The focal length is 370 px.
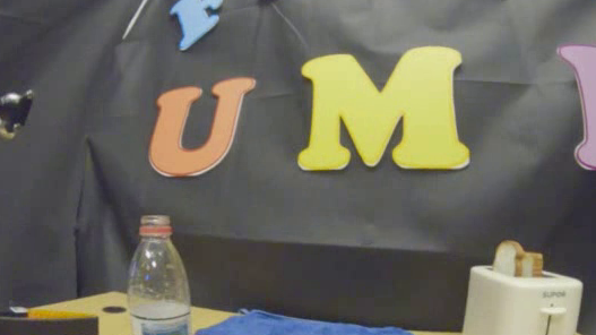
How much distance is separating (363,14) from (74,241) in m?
1.146

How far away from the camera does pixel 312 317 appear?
2.249 feet

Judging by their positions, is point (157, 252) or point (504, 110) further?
point (504, 110)

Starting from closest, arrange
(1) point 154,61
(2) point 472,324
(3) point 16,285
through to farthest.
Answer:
(2) point 472,324, (3) point 16,285, (1) point 154,61

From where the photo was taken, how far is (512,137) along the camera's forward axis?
60.7 centimetres

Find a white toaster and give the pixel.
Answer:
(523, 325)

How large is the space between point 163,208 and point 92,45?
78.5cm

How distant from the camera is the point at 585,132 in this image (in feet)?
1.731

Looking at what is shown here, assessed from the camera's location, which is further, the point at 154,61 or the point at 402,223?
the point at 154,61

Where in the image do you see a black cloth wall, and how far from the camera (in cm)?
(388,246), 65.9 cm

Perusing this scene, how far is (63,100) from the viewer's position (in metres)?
1.010

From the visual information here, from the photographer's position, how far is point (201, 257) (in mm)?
823

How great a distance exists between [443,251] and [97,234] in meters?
1.004

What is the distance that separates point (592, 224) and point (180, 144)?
997 mm

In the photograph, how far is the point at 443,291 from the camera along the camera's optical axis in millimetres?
600

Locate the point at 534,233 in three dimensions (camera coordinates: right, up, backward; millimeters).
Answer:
(437, -117, -554)

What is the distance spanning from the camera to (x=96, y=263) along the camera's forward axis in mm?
993

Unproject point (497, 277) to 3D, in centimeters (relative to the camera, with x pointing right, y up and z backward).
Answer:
(27.9, -16.3, -42.5)

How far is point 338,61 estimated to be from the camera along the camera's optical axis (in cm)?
82.8
